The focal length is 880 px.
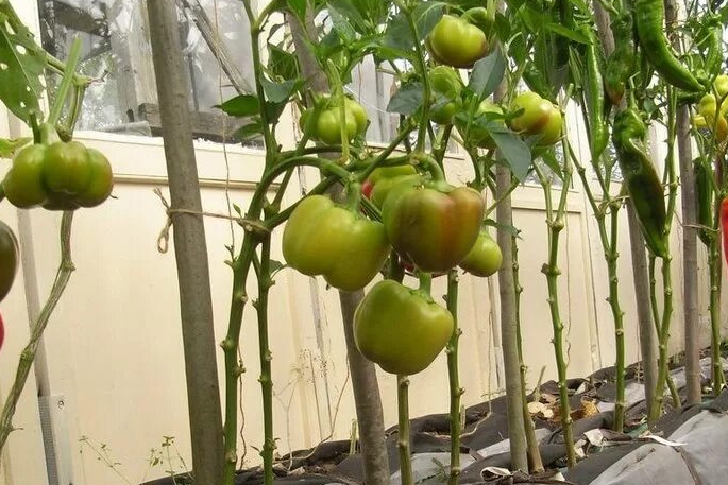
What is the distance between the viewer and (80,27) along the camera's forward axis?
6.18 ft

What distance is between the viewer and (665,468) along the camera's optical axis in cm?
141

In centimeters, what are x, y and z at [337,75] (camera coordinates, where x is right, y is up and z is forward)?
(-2, 15, 79)

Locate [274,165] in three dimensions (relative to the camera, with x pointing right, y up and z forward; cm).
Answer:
(-8, 7, 75)

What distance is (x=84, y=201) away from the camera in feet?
1.89

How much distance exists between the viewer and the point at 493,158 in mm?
1347

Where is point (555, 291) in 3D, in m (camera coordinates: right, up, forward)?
(0.33, -0.08, 1.50)

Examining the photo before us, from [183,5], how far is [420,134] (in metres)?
1.42

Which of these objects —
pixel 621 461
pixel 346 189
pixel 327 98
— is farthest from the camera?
pixel 621 461

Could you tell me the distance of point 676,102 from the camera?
1.85m

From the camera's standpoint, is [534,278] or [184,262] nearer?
[184,262]

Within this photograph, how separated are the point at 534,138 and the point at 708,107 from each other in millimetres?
1294

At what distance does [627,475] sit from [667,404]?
1.16 metres

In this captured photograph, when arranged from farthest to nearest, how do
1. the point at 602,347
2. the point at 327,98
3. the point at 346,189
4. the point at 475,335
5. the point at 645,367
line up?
the point at 602,347 > the point at 475,335 > the point at 645,367 > the point at 327,98 > the point at 346,189

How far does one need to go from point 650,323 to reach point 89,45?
131 centimetres

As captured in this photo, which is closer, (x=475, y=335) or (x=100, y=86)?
(x=100, y=86)

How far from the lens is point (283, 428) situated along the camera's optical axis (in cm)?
216

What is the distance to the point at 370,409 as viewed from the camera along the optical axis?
3.53 feet

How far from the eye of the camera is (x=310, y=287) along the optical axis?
2.28 metres

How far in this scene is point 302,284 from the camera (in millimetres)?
2270

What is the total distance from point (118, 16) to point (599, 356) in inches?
96.5

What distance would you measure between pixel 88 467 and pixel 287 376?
1.92 feet

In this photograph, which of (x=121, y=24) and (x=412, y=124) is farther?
(x=121, y=24)
